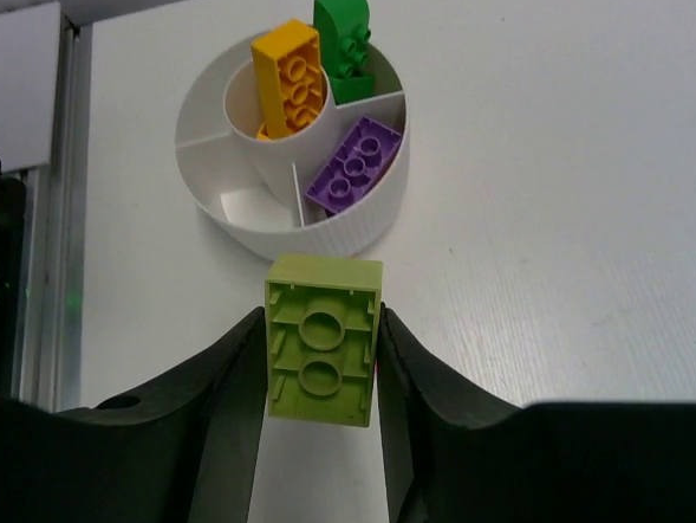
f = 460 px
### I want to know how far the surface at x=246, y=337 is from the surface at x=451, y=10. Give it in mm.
Roughly 399 mm.

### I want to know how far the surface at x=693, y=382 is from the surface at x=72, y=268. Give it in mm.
Roughly 479 mm.

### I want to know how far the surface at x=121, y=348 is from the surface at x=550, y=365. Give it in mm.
Roughly 316 mm.

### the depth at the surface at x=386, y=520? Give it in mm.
Roughly 296 mm.

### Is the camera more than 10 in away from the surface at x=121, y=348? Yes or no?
Yes.

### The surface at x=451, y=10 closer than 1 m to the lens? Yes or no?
Yes.

